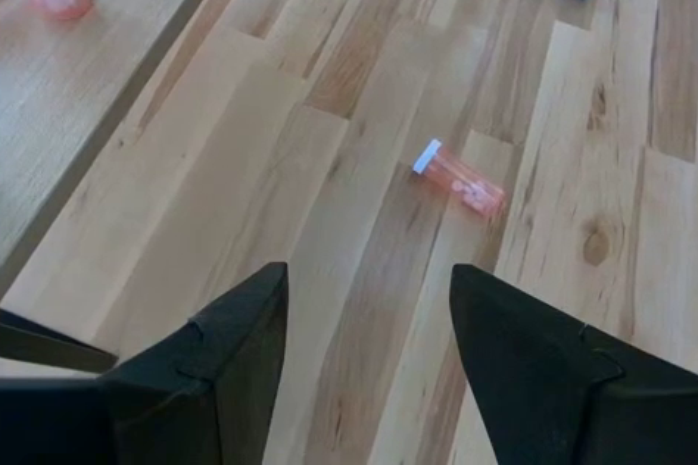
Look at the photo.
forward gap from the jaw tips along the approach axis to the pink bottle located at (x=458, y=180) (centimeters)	22.7
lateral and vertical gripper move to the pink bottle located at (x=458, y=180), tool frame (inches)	right 3.0, down 1.7
